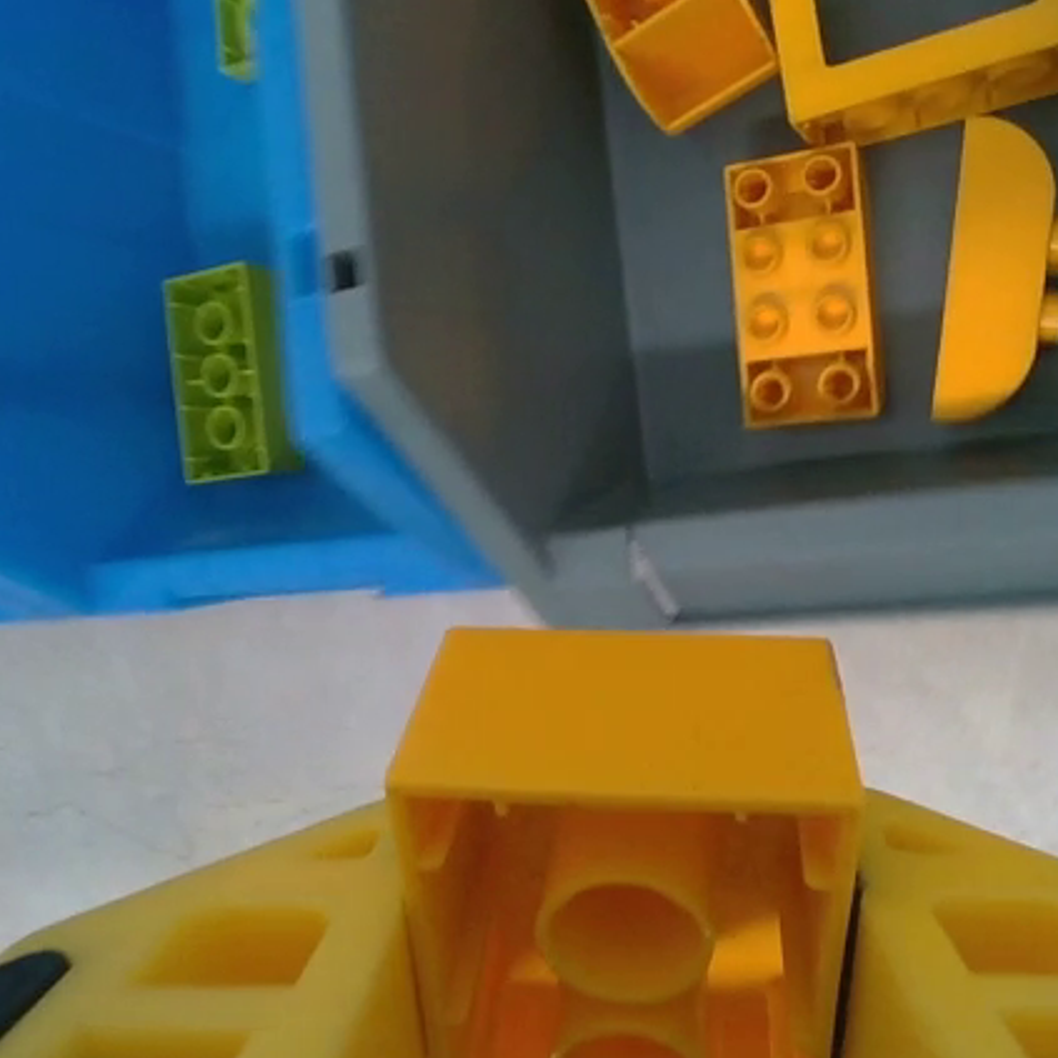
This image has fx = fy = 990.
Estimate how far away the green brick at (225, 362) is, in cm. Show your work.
Physical span: about 6.2 cm
Endpoints: (212, 272), (243, 475)
Span in the image = sqrt((243 - 212)^2 + (475 - 272)^2) = 205 px
Distance = focal length * physical span / span in the image = 990 * 6.2 / 205 = 29.9 cm
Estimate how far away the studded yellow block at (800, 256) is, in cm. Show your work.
Physical span: about 6.2 cm
Endpoints: (793, 157), (814, 421)
Span in the image = sqrt((814 - 793)^2 + (421 - 157)^2) = 265 px
Distance = focal length * physical span / span in the image = 990 * 6.2 / 265 = 23.2 cm
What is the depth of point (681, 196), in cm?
25.9
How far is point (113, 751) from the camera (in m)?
0.357
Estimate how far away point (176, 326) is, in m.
0.299
